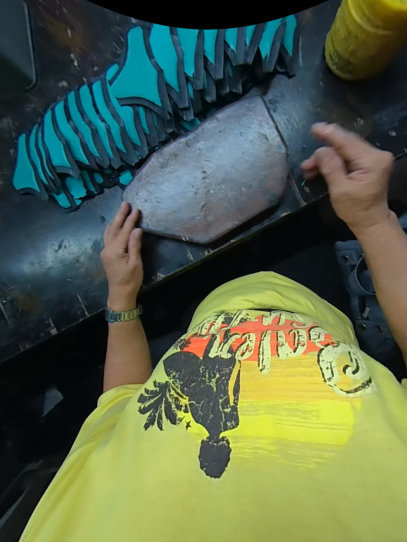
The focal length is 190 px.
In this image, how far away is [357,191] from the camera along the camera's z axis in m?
0.230

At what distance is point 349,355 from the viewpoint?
0.181 m

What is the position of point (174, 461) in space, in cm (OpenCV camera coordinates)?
(-2.2, 14.5, 14.5)

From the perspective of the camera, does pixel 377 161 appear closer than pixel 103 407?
Yes

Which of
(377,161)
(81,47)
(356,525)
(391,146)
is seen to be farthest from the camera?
(81,47)

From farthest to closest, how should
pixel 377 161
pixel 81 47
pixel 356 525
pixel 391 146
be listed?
1. pixel 81 47
2. pixel 391 146
3. pixel 377 161
4. pixel 356 525

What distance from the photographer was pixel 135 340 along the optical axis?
13.42 inches

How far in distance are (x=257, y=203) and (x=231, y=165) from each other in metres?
0.074

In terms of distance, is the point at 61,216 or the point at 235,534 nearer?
the point at 235,534

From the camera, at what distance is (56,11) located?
34.3cm

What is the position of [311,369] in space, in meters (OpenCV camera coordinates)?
(0.099, 0.090, 0.176)

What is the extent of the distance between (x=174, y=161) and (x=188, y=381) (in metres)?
0.319

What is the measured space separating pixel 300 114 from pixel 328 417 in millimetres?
396

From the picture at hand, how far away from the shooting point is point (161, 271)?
35.0cm

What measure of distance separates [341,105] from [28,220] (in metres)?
0.588

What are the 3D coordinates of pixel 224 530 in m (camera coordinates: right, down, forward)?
(0.012, 0.147, 0.109)

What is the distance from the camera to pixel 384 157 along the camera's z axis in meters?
0.214

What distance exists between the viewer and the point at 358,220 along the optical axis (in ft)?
0.823

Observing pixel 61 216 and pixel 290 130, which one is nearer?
pixel 290 130

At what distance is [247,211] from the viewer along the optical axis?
305mm

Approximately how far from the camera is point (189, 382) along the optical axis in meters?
0.196

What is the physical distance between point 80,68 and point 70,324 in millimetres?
480

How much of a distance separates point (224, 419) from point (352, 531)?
0.087 m
